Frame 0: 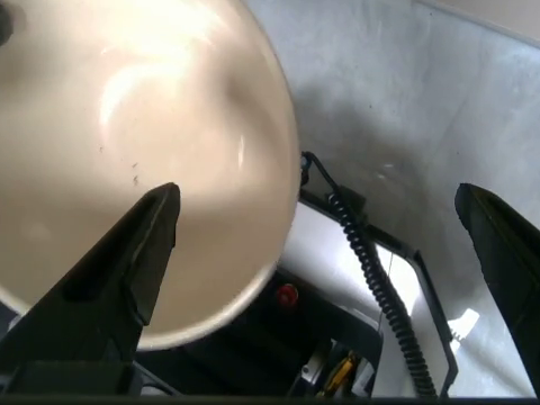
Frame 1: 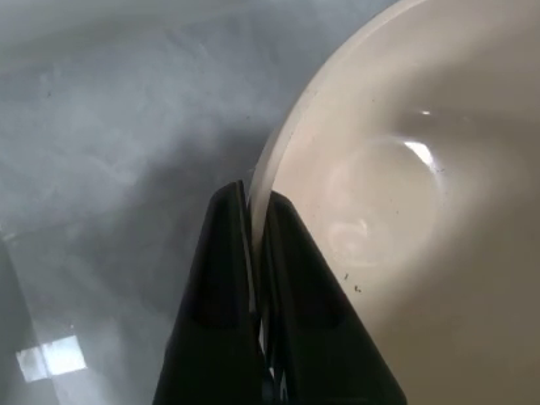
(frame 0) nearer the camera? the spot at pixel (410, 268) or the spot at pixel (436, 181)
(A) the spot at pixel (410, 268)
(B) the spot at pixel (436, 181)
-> (A)
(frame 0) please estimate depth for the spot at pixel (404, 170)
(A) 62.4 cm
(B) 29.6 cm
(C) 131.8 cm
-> (A)
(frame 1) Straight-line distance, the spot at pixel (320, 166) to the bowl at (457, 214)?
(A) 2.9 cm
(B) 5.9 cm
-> (B)
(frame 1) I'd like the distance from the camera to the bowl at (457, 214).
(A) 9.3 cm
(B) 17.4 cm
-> (B)
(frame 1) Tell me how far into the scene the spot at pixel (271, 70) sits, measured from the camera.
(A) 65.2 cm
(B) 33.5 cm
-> (A)
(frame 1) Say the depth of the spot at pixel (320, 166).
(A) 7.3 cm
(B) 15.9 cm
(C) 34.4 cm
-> (B)
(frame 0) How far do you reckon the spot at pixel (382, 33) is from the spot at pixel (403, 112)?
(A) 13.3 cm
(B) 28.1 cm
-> (A)
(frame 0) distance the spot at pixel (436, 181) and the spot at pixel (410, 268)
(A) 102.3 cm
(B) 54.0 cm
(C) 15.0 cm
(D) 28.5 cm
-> (D)
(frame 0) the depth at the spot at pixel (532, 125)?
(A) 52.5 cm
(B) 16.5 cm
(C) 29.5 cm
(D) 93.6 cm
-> (A)
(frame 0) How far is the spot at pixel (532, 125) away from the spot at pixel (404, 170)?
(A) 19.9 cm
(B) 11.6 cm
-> (A)
